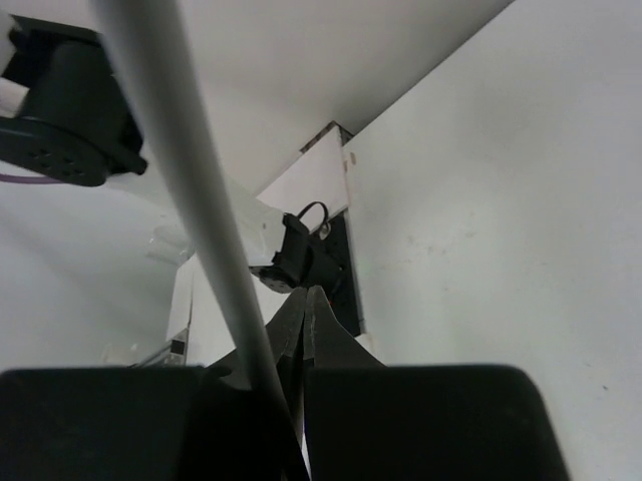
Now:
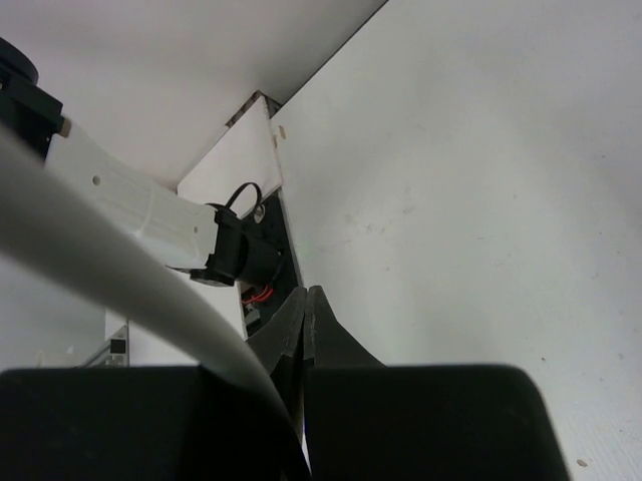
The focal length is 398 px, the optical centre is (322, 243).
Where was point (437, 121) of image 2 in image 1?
[505, 152]
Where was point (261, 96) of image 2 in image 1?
[335, 126]
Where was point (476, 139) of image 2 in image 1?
[543, 170]
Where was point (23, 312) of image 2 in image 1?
[97, 309]
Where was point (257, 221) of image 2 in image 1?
[322, 238]
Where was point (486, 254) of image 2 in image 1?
[547, 278]
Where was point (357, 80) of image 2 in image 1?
[428, 114]
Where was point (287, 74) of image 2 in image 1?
[361, 107]
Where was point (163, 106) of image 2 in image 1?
[247, 130]
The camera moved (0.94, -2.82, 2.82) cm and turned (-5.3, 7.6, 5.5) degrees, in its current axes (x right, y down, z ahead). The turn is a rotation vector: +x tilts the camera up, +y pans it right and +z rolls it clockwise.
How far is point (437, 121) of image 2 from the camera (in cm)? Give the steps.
In image 1: (505, 152)
Lens distortion: small
Corrected for the turn = (505, 152) rotated by (5.3, -7.6, -5.5) degrees = (438, 103)
Shift in y = 103 − 121 = -18 px
Pixels from centre = 103 − 243 = -140 px
Depth = (focal length × move down − pixels from centre × move ahead) / shift = (398 × (-2.82) − (-140) × 2.82) / (-18) = (-1122.36 − (-394.8)) / (-18) = -727.56 / (-18) = 40.4 cm
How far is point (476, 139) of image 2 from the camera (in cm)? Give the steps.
In image 1: (543, 170)
Lens distortion: small
Corrected for the turn = (543, 170) rotated by (5.3, -7.6, -5.5) degrees = (473, 119)
Shift in y = 119 − 139 = -20 px
Pixels from centre = 119 − 243 = -124 px
Depth = (focal length × move down − pixels from centre × move ahead) / shift = (398 × (-2.82) − (-124) × 2.82) / (-20) = (-1122.36 − (-349.68)) / (-20) = -772.68 / (-20) = 38.6 cm
